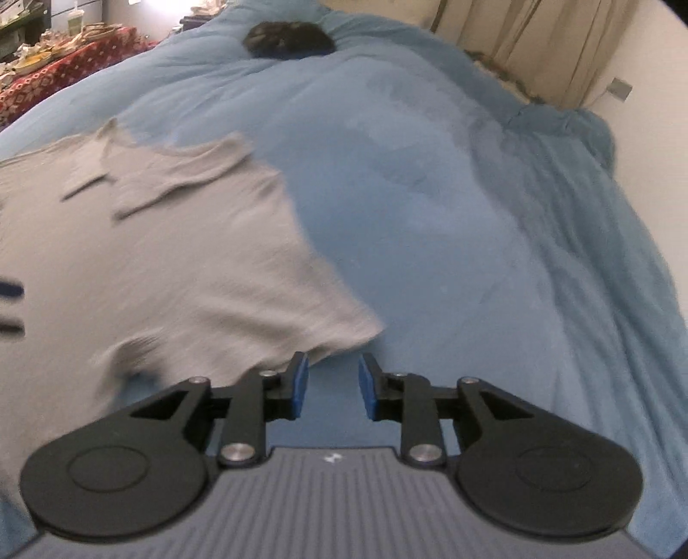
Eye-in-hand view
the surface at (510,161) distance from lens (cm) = 83
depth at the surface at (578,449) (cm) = 5
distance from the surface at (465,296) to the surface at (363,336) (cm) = 12
